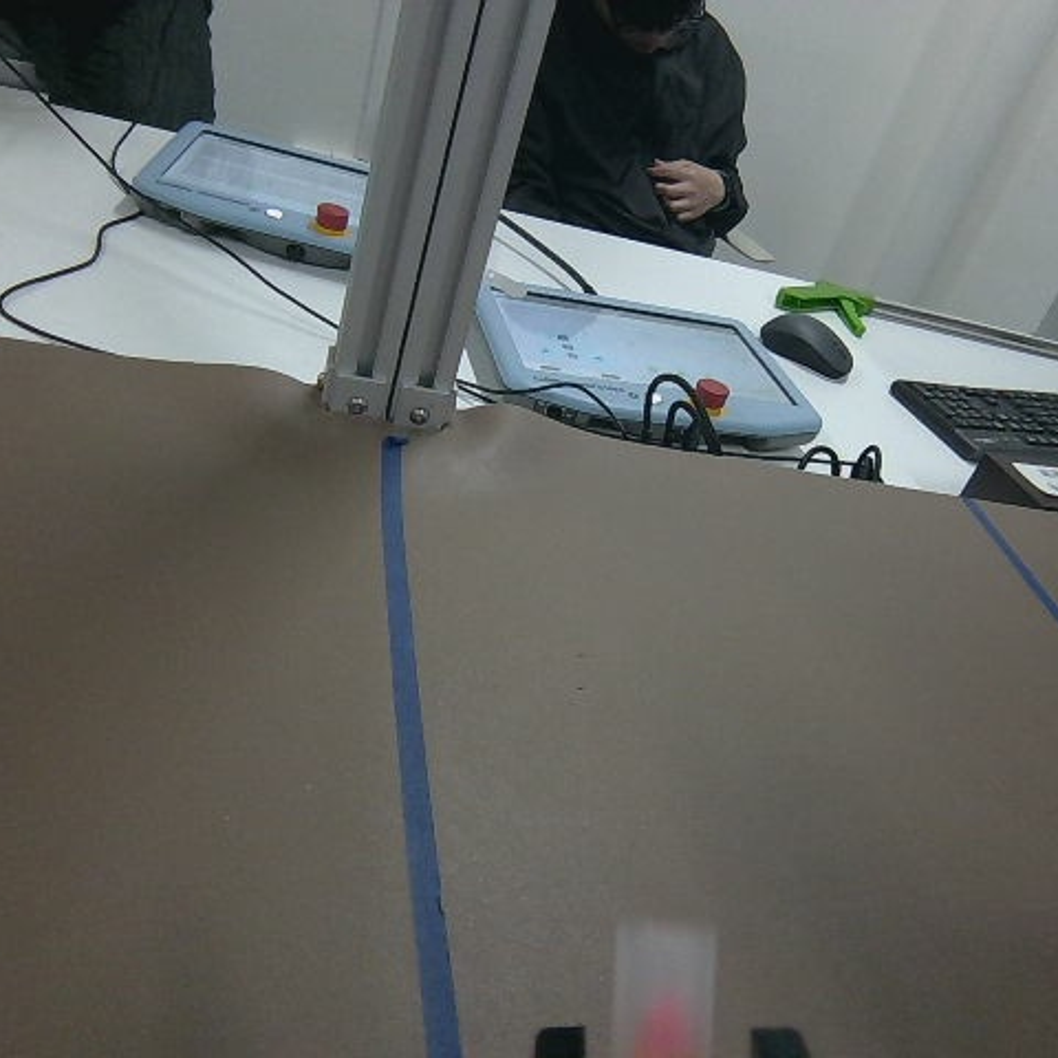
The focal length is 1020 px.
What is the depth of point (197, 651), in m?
0.384
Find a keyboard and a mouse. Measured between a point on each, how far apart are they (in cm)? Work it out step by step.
Keyboard: pixel (975, 419), depth ≈ 109.7 cm
Mouse: pixel (792, 336), depth ≈ 111.2 cm
Gap across the image ≈ 21.5 cm
Depth gap = 111.2 − 109.7 = 1.5 cm
Distance = √(gap across the image² + depth gap²) = √(21.5² + 1.5²) = 21.6 cm
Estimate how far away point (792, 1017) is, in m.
0.338
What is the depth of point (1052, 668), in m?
0.565
